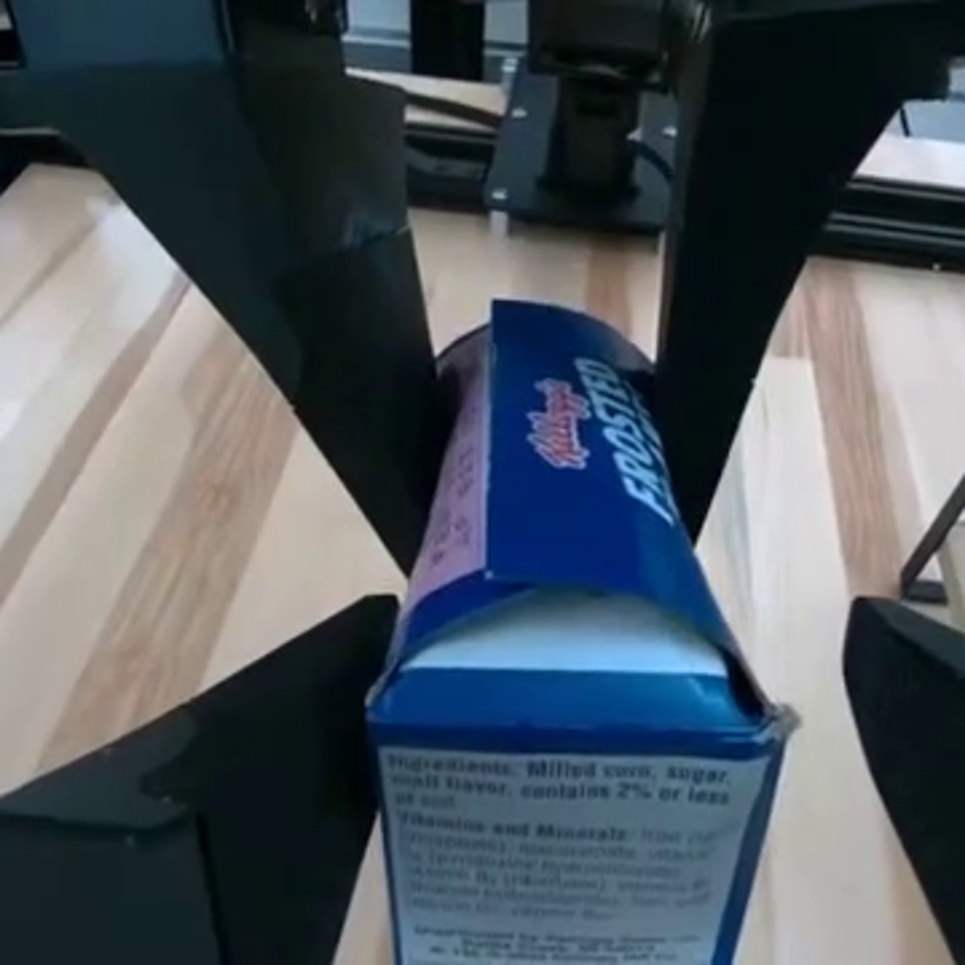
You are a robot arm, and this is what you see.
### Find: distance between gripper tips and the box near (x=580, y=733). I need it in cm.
3.2 cm

